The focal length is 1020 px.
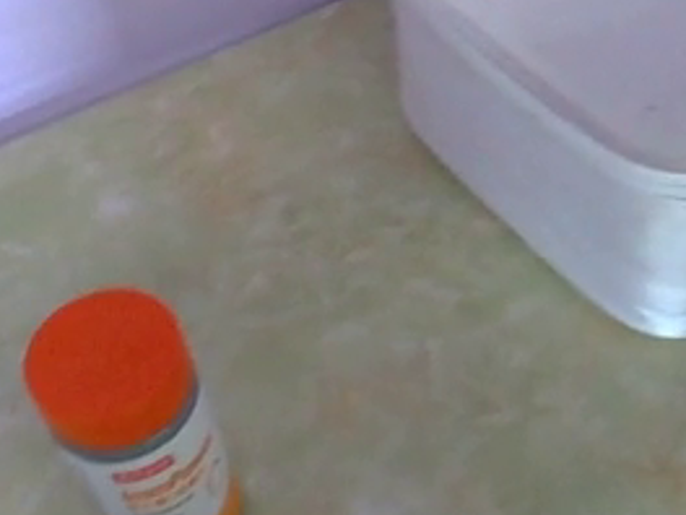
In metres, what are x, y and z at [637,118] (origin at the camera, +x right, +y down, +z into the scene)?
(0.111, -0.053, 0.391)

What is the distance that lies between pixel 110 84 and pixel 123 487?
13.37 inches

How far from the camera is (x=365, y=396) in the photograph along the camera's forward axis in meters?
0.429

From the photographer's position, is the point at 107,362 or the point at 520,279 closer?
the point at 107,362

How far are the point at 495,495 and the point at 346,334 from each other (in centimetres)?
10.0

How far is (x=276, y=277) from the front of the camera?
479 mm

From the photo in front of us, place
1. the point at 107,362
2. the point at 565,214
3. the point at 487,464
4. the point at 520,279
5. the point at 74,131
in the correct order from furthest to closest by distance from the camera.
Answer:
1. the point at 74,131
2. the point at 520,279
3. the point at 565,214
4. the point at 487,464
5. the point at 107,362

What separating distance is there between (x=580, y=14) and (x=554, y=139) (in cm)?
6.6

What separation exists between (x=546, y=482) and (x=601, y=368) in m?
0.059

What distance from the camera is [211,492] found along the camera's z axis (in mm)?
359

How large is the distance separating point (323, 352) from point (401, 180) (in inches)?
4.38

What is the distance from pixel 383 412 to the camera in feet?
1.388

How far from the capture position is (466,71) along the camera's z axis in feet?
1.468

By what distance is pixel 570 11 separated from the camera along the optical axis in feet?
1.438

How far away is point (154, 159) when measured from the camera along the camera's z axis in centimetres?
54.5

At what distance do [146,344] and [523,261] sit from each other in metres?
0.211

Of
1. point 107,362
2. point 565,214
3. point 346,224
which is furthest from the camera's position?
point 346,224

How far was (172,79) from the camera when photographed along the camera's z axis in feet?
1.944

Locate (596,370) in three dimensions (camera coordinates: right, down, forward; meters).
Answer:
(0.104, 0.047, 0.426)

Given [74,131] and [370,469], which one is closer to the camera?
[370,469]

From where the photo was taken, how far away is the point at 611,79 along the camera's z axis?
408mm

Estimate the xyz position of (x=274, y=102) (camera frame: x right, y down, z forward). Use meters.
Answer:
(-0.039, -0.086, 0.567)

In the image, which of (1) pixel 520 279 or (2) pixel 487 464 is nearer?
(2) pixel 487 464
